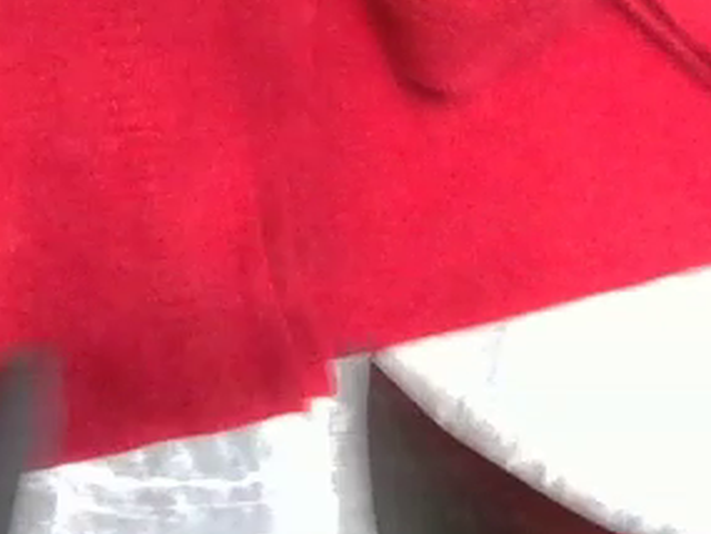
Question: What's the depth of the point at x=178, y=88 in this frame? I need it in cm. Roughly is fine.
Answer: Depth: 19cm.

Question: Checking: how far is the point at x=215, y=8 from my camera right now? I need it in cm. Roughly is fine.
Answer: The depth is 18cm.

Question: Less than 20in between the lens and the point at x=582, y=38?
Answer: Yes

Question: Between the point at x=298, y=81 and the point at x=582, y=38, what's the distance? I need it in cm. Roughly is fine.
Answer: I get 7cm.

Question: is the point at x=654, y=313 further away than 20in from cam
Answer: No

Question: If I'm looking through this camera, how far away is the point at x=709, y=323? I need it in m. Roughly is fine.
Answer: Roughly 0.27m from the viewpoint.

